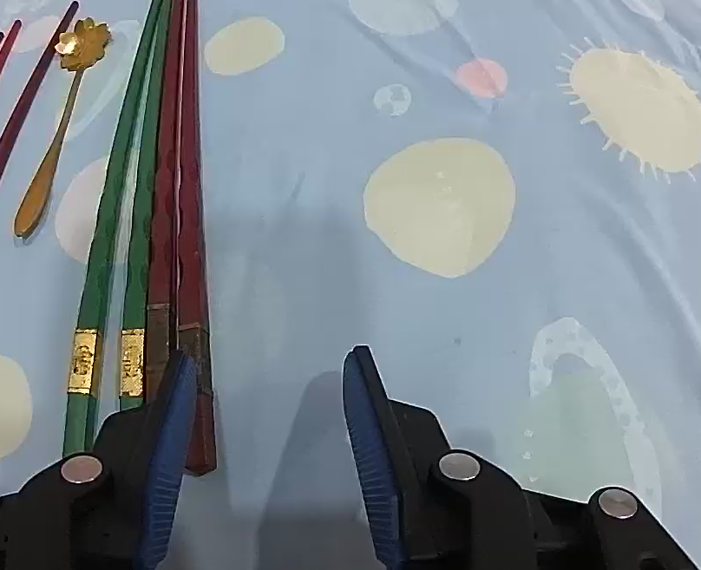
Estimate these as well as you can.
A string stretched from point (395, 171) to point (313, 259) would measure 0.039 m.
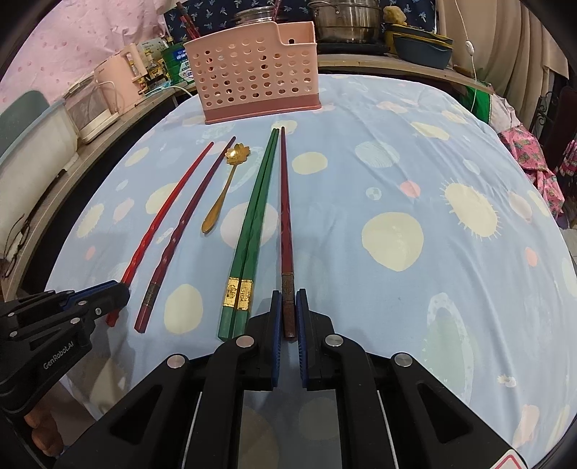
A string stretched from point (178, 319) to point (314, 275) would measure 0.094 m.
